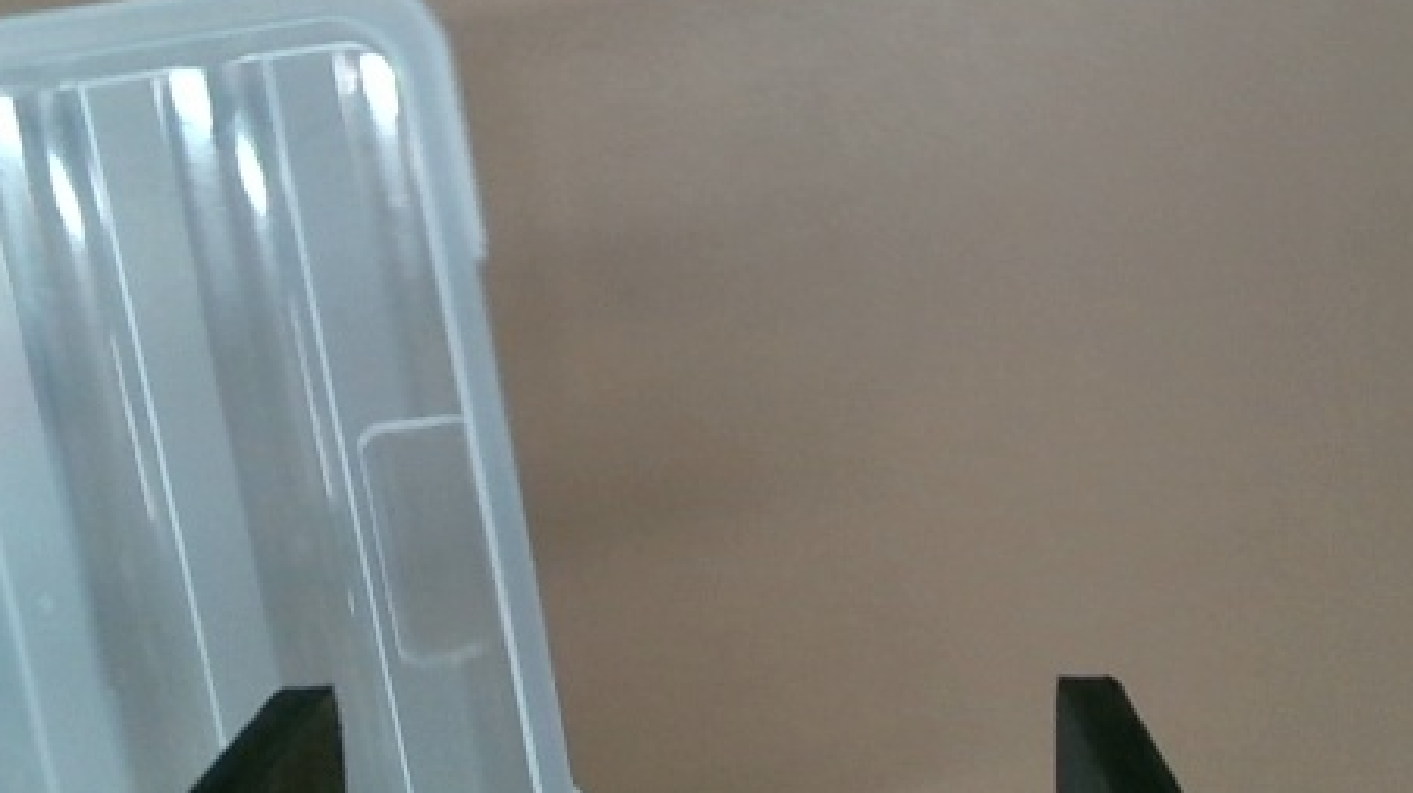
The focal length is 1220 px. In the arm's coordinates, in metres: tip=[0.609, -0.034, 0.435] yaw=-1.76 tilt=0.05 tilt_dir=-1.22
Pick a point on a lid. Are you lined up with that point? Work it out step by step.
Lid: at (142, 443)
Going straight down, the gripper lands at: (712, 306)
Gap right in the picture ≈ -0.240 m
Gap up in the picture ≈ -0.043 m
Picture right, in the arm's axes = (cos(yaw), sin(yaw)) = (cos(-1.76), sin(-1.76)) = (-0.188, -0.982)
Picture up, in the arm's axes = (-sin(yaw), cos(yaw)) = (0.982, -0.188)
Move = gap right × picture right + gap up × picture up = -0.240 × (-0.188, -0.982) + (-0.043) × (0.982, -0.188) = (0.003, 0.244) m
Goal = tip + move = (0.609, -0.034) + (0.003, 0.244) = (0.612, 0.210) m
Length of the move = √(0.003² + 0.244²) = 0.244 m
Lined up (within 0.02 m)? 0.244 ≥ 0.02, so no
